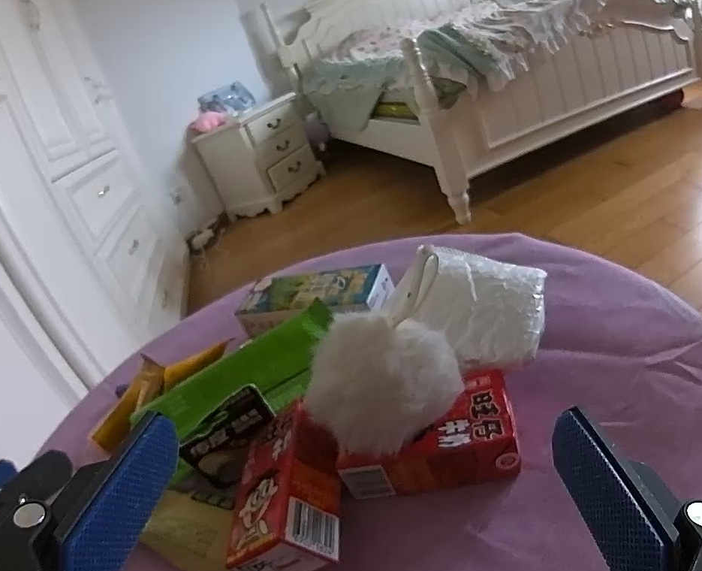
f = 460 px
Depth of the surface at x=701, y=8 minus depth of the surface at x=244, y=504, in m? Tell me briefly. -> Roughly 1.47 metres farther from the camera.
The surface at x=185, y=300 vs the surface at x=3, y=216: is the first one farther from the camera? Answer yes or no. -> Yes
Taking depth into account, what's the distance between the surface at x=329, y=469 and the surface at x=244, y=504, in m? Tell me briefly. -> Looks like 0.05 metres.
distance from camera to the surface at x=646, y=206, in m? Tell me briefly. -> Looks like 1.35 metres.
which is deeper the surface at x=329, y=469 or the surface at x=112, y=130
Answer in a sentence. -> The surface at x=112, y=130 is the more distant one.
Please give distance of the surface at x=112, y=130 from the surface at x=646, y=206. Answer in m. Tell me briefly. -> approx 2.21 metres
